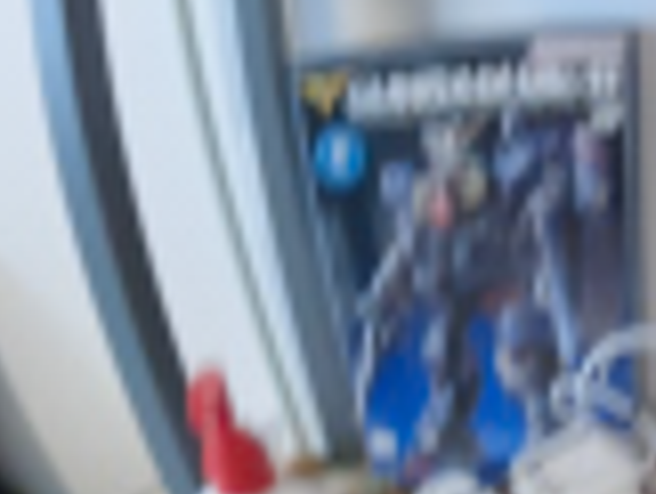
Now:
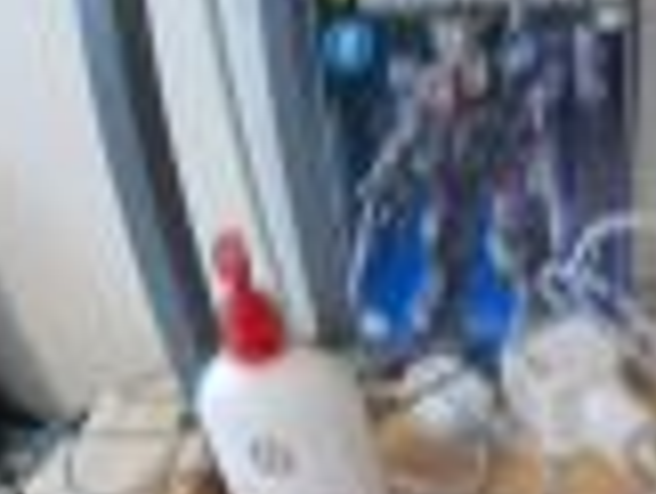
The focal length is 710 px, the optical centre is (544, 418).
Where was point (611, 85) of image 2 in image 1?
[613, 189]
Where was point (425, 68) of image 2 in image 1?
[418, 179]
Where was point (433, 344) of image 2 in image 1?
[444, 463]
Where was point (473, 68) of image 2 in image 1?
[468, 178]
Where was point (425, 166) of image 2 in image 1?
[425, 280]
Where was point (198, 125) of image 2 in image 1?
[199, 236]
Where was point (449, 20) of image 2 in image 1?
[441, 126]
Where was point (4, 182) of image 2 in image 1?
[11, 286]
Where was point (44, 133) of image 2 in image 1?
[48, 239]
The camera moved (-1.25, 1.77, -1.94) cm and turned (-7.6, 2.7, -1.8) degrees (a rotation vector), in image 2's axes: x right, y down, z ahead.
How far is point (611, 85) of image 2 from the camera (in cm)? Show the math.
Match in image 1: (613, 189)
Lens distortion: too large to triangulate
Depth by eye ~ 36.4 cm
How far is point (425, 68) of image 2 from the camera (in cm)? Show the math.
Match in image 1: (418, 179)
Lens distortion: too large to triangulate
Depth by eye ~ 36.5 cm
